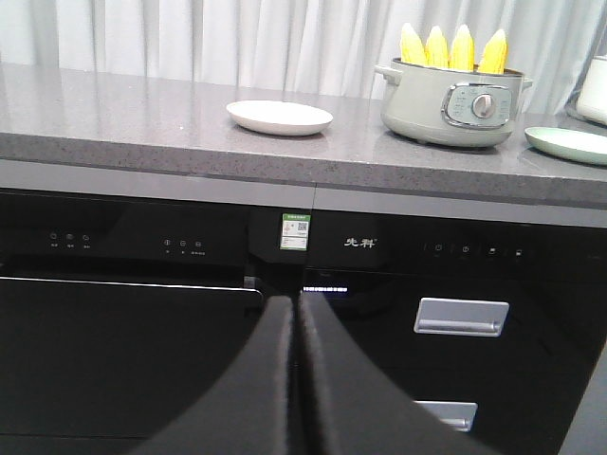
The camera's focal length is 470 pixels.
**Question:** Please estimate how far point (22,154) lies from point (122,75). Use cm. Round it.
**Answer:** Roughly 61cm.

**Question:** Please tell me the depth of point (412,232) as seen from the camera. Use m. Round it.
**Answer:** Roughly 0.78m.

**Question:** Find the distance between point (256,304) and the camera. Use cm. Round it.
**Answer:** Roughly 80cm.

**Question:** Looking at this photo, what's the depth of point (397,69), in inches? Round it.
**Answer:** Roughly 33in.

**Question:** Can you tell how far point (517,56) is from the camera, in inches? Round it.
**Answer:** Roughly 51in.

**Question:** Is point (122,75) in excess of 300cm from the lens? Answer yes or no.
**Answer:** No.

